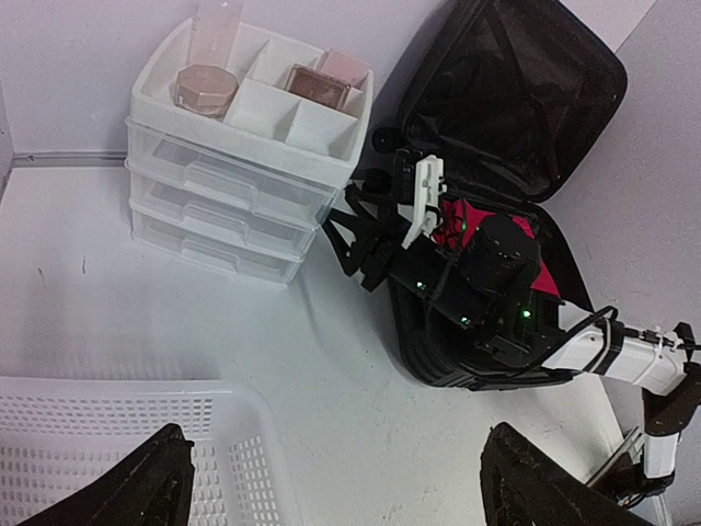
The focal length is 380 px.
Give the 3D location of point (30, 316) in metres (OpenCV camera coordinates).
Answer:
(-0.370, 0.070, 0.335)

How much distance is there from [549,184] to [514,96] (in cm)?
23.9

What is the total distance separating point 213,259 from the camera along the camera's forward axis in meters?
0.477

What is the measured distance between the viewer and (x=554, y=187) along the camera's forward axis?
0.735 meters

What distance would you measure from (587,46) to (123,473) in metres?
0.793

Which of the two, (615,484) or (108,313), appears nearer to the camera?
(108,313)

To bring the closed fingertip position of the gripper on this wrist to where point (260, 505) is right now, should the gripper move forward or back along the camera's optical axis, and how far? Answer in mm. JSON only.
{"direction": "forward", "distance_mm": 193}

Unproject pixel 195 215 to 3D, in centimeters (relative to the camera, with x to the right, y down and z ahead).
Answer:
(-17.1, -4.9, 41.6)

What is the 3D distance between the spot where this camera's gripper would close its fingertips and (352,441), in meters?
0.369

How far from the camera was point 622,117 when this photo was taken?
65.5 centimetres

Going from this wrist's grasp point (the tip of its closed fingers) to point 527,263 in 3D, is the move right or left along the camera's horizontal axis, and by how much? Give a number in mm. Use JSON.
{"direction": "right", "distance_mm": 164}

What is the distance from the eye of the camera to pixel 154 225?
17.19 inches

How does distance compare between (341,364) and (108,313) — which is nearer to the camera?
(108,313)

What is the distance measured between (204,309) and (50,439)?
247 millimetres

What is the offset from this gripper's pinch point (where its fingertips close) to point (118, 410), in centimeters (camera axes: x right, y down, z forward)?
(-19.7, 8.4, 18.1)

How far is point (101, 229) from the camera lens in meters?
0.442

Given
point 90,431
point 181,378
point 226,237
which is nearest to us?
point 90,431

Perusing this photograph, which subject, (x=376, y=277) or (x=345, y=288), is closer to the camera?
(x=376, y=277)

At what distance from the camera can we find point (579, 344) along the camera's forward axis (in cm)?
31.2

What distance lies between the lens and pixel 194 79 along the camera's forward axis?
352mm

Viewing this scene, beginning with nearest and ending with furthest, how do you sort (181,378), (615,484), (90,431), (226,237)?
(90,431)
(181,378)
(226,237)
(615,484)

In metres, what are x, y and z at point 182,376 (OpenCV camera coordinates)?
(-0.181, 0.135, 0.386)

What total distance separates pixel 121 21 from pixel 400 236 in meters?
0.464

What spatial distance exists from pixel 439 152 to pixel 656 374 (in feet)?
1.697

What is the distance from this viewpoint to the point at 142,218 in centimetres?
42.5

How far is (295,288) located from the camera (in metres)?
0.520

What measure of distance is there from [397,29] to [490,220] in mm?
405
